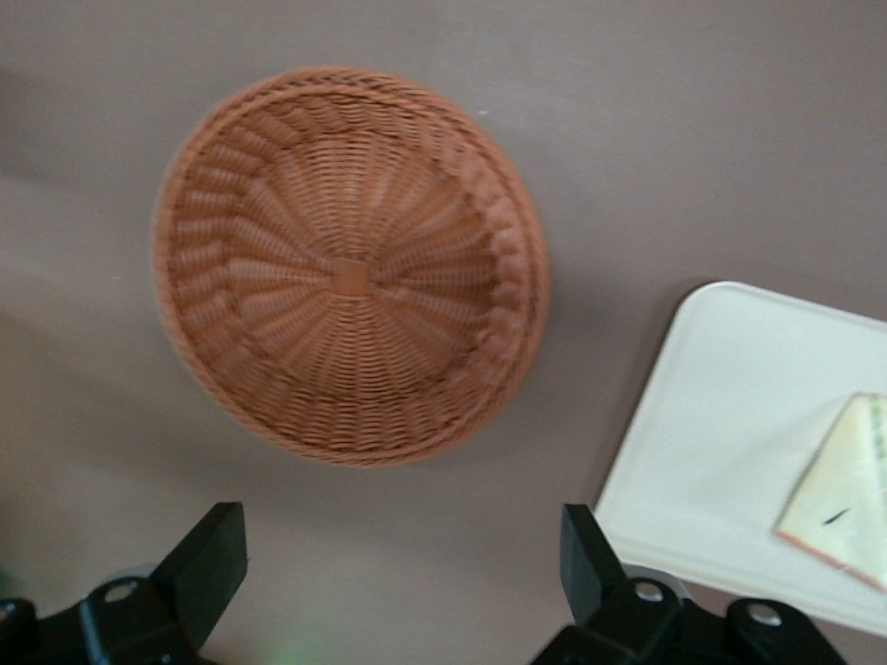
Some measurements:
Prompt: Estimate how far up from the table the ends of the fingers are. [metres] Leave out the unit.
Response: 0.289

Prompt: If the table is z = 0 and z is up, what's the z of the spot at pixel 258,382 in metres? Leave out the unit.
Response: 0.030

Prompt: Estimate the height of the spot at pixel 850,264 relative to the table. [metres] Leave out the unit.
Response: 0.000

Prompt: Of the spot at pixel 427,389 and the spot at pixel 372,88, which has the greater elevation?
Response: spot at pixel 372,88

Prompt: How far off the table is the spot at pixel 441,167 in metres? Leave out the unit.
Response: 0.018

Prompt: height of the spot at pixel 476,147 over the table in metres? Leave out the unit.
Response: 0.061

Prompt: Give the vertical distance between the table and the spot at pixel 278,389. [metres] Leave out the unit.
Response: 0.024

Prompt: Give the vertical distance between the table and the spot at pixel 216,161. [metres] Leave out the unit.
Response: 0.041

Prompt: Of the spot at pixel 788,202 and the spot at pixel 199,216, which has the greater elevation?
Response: spot at pixel 199,216

